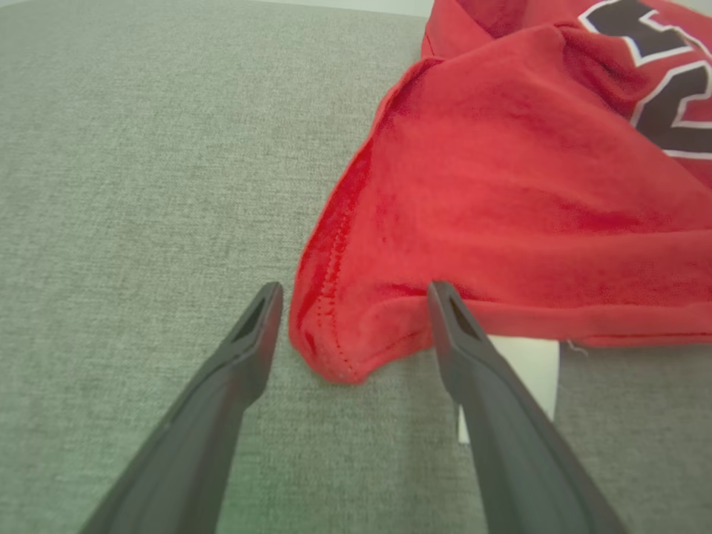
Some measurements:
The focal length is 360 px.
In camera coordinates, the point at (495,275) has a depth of 129 millimetres.
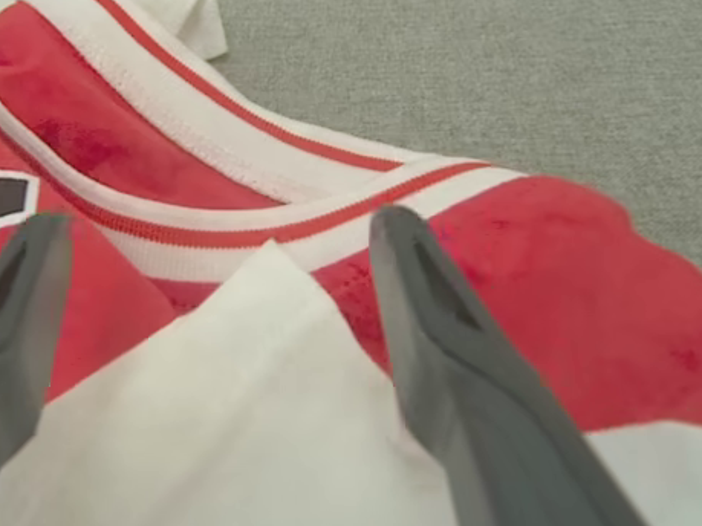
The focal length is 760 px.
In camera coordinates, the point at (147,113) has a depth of 178 millimetres.
